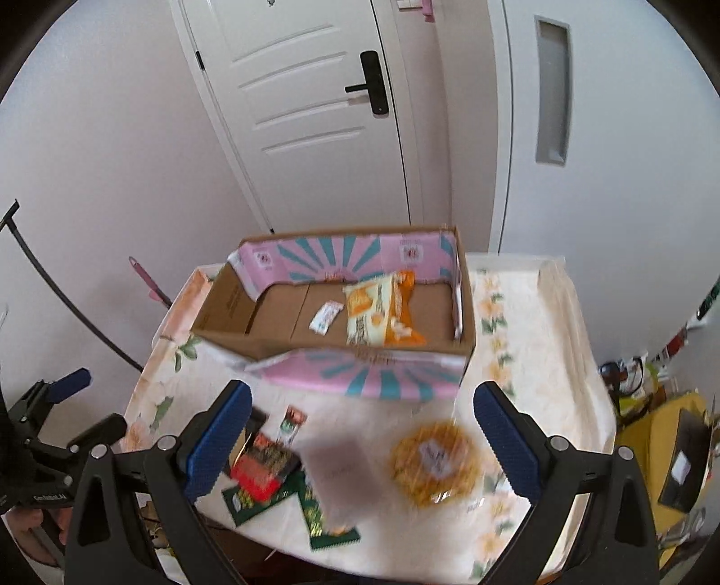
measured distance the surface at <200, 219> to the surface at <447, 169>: 107.7 cm
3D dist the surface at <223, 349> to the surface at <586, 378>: 41.2 cm
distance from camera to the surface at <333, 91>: 82.6 cm
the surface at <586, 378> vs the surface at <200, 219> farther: the surface at <200, 219>
